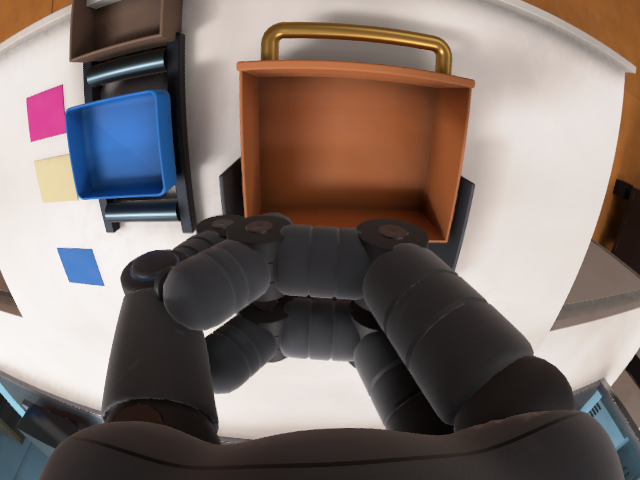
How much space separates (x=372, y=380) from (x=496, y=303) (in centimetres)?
46.4

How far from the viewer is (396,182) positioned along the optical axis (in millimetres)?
337

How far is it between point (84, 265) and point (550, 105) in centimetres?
74.0

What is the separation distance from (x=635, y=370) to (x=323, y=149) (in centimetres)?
273.4

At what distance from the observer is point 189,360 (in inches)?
2.51

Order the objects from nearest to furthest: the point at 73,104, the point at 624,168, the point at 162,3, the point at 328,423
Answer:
the point at 162,3 < the point at 73,104 < the point at 328,423 < the point at 624,168

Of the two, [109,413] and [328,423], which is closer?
[109,413]

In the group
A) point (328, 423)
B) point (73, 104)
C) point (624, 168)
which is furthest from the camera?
point (624, 168)

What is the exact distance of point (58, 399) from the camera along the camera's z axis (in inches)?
23.17

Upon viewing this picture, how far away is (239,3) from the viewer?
24.7 centimetres

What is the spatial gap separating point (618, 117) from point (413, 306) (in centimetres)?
57.4

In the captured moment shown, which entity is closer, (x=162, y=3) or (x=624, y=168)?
(x=162, y=3)

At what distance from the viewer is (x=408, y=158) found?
32.4cm

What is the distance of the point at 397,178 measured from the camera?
1.099 ft

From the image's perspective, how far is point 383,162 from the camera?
1.070 ft

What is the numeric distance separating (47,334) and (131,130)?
57.0 cm

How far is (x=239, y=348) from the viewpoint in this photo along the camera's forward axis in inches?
3.54

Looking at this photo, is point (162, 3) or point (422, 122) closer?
point (162, 3)

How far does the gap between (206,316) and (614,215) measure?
93.02 inches

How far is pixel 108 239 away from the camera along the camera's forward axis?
36.8cm

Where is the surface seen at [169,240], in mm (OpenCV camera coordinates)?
(-204, 1, 373)

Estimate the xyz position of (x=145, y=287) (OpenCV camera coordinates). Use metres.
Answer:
(-0.054, 0.015, 0.082)

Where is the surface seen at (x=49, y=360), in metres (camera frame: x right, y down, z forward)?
(-0.703, 0.313, 0.513)
